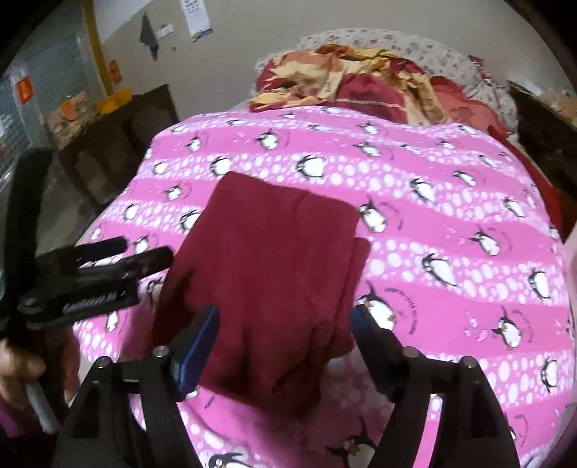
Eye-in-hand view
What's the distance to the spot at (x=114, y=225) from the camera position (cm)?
Approximately 38.2 centimetres.
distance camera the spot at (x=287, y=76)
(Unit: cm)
Approximately 60.9 centimetres.
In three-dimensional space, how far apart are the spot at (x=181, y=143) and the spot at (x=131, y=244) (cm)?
Approximately 29.0 centimetres.
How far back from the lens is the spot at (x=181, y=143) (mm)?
Approximately 471 millimetres.
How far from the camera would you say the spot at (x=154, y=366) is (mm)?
Approximately 62 millimetres.
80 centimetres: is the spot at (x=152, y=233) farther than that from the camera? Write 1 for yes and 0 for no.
0
